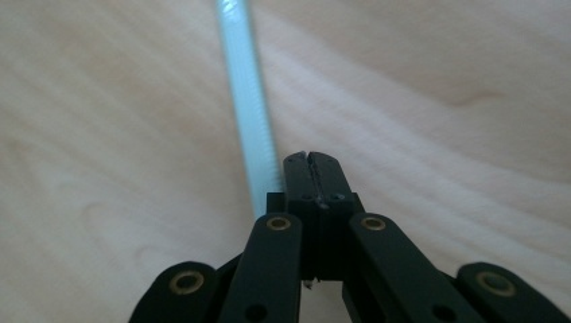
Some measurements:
<question>Find the depth of pixel (140, 120). In inches, please. Answer in JSON.</question>
<answer>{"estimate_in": 4.7}</answer>
<question>Please estimate how far the toothbrush seen at (252, 101) lies from pixel (63, 272). In inches, please. Answer in JSON.</question>
<answer>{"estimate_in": 4.1}</answer>
<question>how far away is pixel (366, 39) from pixel (140, 120)
In inches, please. Answer in JSON.</question>
<answer>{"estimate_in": 3.8}</answer>
<question>distance camera the toothbrush seen at (252, 101)
In inches, please. Answer in JSON.</question>
<answer>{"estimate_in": 4.5}</answer>
<question>Checking: how far is pixel (191, 230) from my camera right now, in inches? Answer in JSON.</question>
<answer>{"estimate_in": 4.5}</answer>
<question>Give me the range from the camera to pixel (462, 94). In inches, please. Answer in JSON.</question>
<answer>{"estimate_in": 4.2}</answer>
<question>Pixel (191, 230) to pixel (41, 252), how far, in inches? Answer in JSON.</question>
<answer>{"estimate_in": 2.6}</answer>
<question>What's the depth to pixel (41, 252), in inches? Answer in JSON.</question>
<answer>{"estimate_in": 4.7}</answer>
